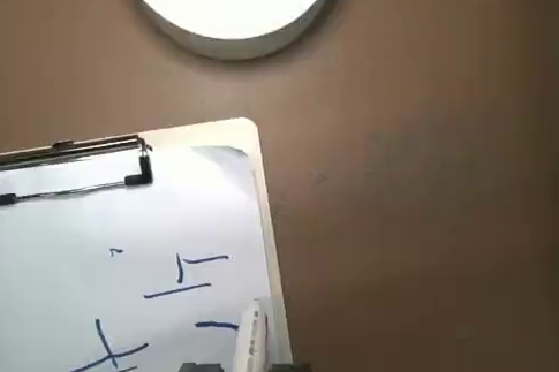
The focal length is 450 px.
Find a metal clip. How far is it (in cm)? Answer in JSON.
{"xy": [65, 168], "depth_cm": 25.3}
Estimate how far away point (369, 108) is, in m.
0.264
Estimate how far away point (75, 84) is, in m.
0.253
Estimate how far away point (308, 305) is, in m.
0.277
